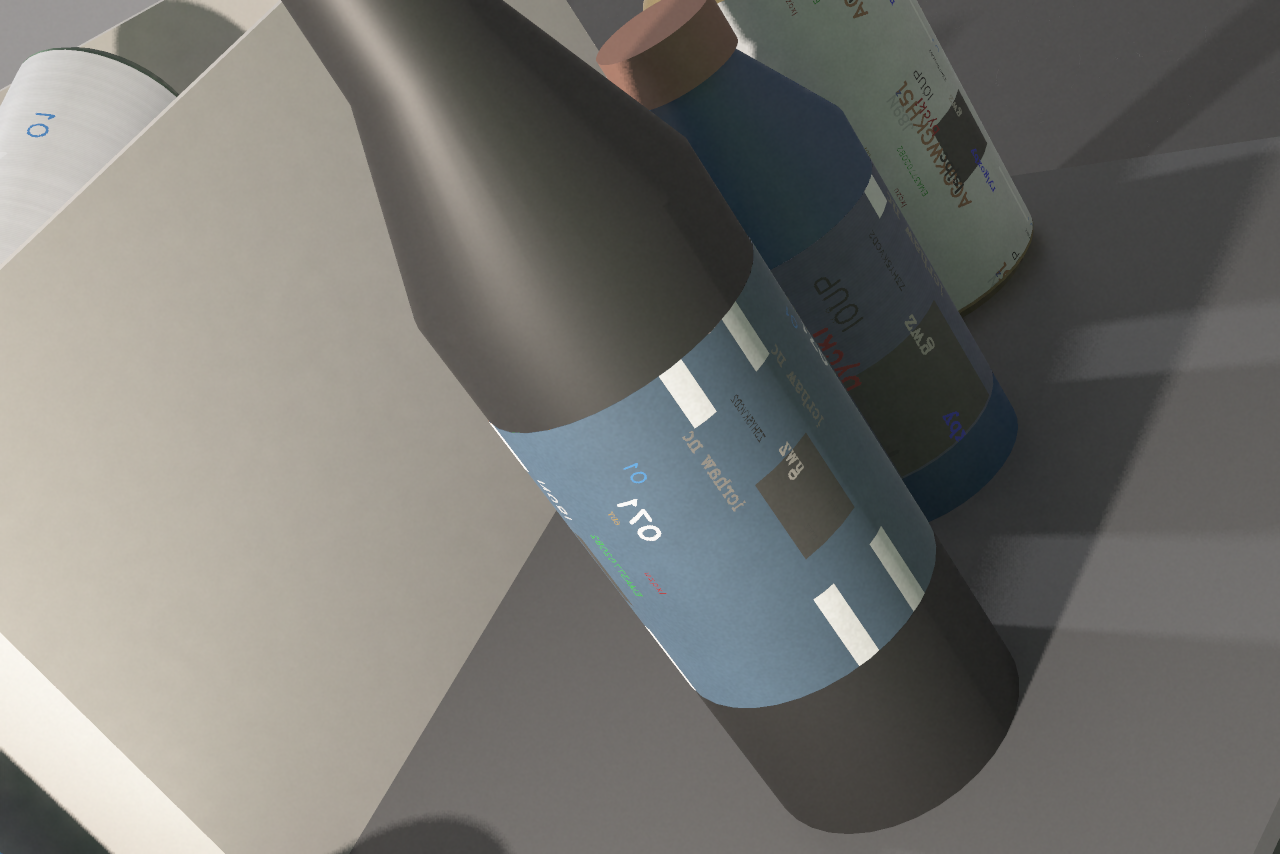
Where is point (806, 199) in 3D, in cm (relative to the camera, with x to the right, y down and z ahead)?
(3.7, -5.1, 37.5)

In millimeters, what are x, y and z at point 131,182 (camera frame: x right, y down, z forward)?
(-130, -62, 426)

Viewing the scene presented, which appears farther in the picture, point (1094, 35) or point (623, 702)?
point (1094, 35)

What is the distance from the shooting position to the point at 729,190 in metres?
0.374

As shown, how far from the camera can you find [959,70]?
2.980m

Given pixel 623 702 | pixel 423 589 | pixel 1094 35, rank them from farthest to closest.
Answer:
pixel 1094 35 → pixel 423 589 → pixel 623 702

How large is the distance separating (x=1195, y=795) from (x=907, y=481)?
12.2 cm

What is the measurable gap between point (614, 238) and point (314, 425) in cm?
20.0

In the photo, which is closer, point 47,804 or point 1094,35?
point 47,804

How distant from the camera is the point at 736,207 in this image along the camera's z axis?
0.374m

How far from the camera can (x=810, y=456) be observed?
308 millimetres

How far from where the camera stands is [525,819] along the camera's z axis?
413mm

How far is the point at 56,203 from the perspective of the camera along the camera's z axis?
52.9cm

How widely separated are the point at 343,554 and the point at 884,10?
207mm

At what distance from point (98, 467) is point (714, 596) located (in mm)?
173

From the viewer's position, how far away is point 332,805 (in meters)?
0.442

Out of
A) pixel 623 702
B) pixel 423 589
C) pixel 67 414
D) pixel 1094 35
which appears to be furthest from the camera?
pixel 1094 35

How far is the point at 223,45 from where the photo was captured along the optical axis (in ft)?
2.127

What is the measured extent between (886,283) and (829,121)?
40 millimetres

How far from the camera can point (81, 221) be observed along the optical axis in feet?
1.355

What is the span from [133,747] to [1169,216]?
30.7 cm

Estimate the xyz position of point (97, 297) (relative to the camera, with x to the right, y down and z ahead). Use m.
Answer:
(-0.134, -0.032, 0.413)

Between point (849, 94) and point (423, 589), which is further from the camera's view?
point (423, 589)
